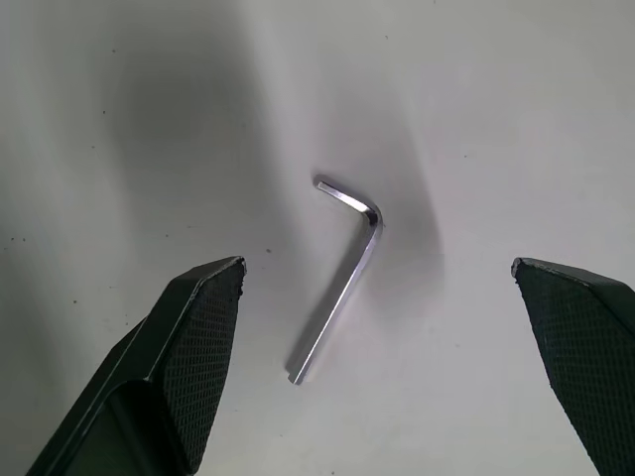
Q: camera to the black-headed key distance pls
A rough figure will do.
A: no black-headed key visible
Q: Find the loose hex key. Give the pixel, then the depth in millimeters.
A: (x=342, y=273), 139 mm
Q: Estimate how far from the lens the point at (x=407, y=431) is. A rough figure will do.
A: 140 mm
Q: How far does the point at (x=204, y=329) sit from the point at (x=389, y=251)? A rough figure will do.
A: 84 mm
